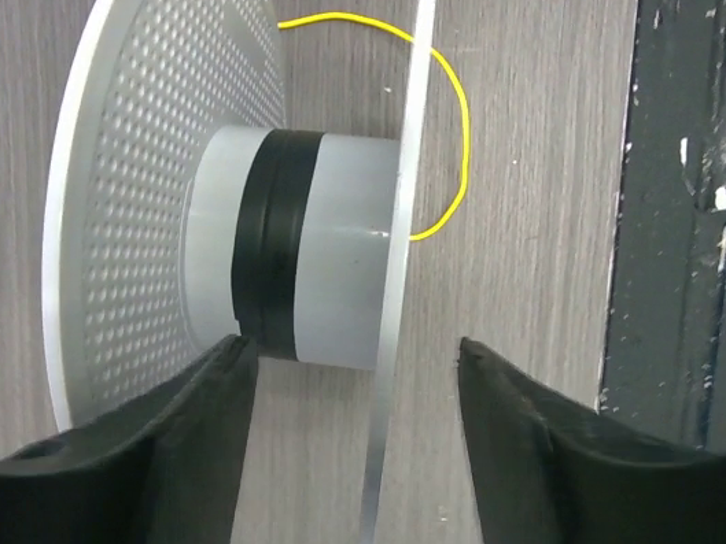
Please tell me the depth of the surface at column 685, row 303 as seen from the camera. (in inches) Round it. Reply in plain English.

Roughly 11 inches.

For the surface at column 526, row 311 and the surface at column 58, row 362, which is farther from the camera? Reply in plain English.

My answer is the surface at column 526, row 311.

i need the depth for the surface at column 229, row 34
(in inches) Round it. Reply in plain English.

It's about 7 inches away.

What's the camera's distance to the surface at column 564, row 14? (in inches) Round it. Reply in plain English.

11 inches from the camera.

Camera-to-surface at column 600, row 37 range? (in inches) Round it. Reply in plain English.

Somewhere near 11 inches.

